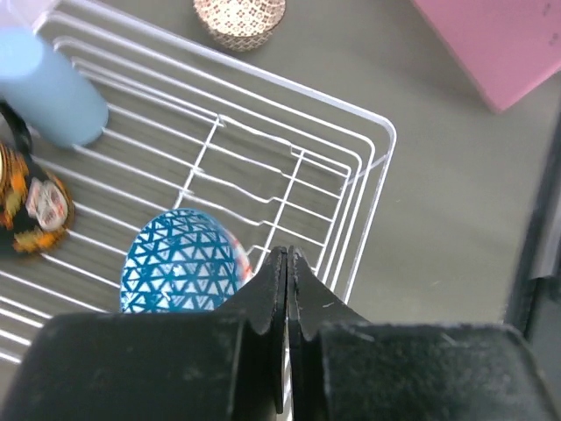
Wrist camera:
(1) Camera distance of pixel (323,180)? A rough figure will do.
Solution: Approximately 429mm.
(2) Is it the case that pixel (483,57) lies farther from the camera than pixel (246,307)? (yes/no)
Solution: Yes.
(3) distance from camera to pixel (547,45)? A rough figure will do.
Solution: Pixel (547,45) sits about 411mm away.
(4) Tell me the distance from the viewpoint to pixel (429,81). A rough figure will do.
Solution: Its depth is about 497mm.
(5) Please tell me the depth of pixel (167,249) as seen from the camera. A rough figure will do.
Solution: The camera is 251mm from pixel (167,249).
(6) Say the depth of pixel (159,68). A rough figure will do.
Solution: Looks like 443mm.
